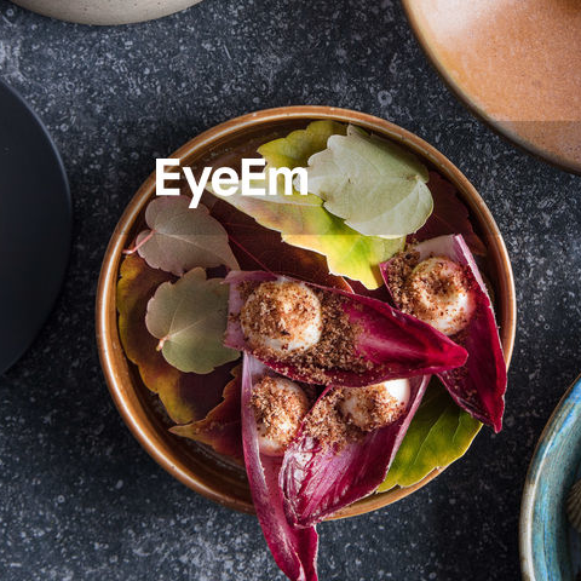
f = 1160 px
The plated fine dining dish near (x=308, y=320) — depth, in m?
Close to 0.433 meters.
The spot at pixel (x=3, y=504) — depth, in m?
Close to 0.497 meters.
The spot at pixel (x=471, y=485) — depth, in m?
Close to 0.501 meters.
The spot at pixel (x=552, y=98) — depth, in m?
Close to 0.464 meters.
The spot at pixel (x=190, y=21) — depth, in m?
Close to 0.491 meters.
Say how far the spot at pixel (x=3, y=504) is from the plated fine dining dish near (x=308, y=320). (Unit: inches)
Around 6.7 inches, point to point.
